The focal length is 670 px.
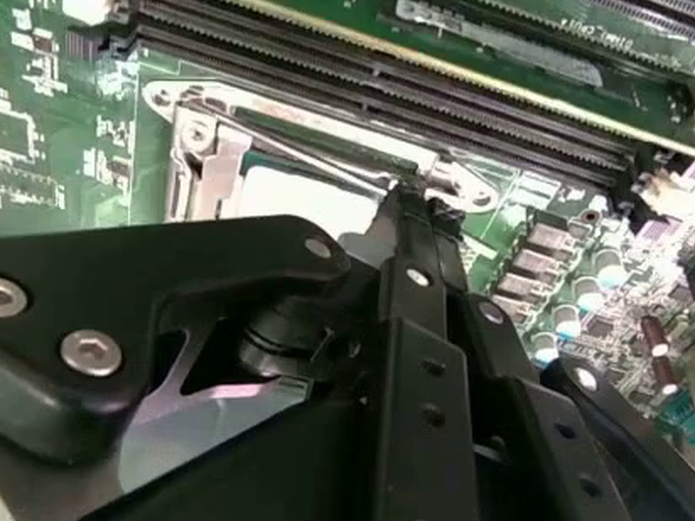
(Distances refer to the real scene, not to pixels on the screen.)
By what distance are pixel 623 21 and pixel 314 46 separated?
0.07m

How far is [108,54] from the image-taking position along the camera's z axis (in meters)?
0.16

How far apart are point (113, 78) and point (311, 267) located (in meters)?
0.11

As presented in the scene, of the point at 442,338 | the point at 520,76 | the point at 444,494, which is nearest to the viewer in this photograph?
the point at 444,494

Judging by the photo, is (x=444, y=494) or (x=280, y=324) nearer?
(x=444, y=494)

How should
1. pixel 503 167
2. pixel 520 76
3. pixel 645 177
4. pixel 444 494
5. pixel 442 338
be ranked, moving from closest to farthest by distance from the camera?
pixel 444 494 → pixel 442 338 → pixel 520 76 → pixel 645 177 → pixel 503 167

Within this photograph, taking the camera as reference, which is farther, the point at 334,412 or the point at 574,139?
the point at 574,139

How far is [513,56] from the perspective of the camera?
0.464 ft

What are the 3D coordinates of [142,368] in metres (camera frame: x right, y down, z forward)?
(-0.022, 0.012, 0.073)

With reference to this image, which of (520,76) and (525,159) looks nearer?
(520,76)

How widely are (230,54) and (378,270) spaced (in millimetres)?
78

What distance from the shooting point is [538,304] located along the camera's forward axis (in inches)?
8.60

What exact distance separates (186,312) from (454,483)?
0.139 feet

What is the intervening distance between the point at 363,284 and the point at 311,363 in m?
0.02

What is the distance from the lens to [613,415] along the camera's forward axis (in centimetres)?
10.9

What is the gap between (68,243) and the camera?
3.36 inches

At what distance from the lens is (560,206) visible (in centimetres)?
19.2

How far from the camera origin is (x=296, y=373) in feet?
0.37

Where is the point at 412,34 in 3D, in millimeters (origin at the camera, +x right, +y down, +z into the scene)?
(13, -46, 136)

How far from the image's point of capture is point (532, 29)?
154 mm

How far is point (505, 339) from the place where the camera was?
119mm

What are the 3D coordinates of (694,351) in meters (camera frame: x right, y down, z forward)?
(0.116, 0.031, 0.221)

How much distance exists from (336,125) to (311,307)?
0.09 m
